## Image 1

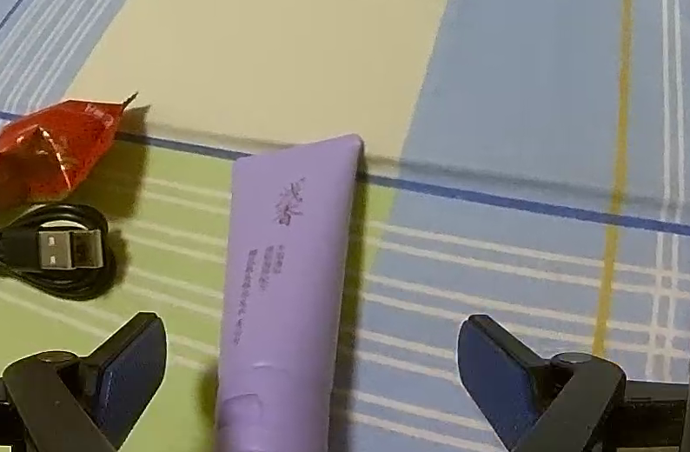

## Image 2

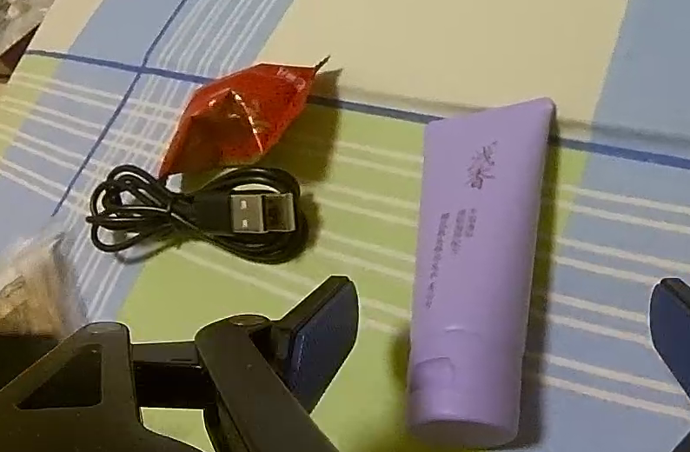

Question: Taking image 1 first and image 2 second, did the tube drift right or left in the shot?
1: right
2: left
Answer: 1

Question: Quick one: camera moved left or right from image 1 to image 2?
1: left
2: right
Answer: 1

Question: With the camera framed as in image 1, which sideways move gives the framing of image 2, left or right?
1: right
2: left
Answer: 2

